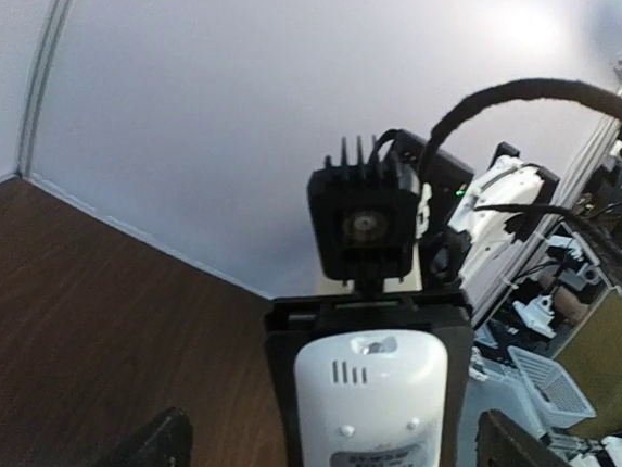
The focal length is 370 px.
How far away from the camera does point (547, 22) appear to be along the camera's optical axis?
0.486 metres

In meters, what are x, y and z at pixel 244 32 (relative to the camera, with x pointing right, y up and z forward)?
(-0.112, 0.331, 0.535)

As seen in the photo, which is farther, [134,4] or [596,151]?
[596,151]

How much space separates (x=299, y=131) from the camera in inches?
23.53

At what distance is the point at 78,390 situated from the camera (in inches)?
12.71

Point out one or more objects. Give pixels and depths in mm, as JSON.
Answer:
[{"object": "remote control", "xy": [372, 407], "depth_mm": 94}]

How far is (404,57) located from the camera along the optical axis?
0.539 meters

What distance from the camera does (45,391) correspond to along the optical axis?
0.298m

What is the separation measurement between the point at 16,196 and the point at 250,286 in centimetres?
49.4

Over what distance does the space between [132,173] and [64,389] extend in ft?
1.423

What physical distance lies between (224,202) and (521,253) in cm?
58.4

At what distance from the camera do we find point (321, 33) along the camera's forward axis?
0.531 meters

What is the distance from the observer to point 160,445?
7.6cm

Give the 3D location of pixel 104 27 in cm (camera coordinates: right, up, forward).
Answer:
(-38.2, 37.8, 52.9)

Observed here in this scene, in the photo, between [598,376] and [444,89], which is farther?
[598,376]

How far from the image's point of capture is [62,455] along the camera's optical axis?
25.3 cm

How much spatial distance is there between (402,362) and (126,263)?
1.806 ft

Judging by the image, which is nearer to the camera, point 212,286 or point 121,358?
point 121,358
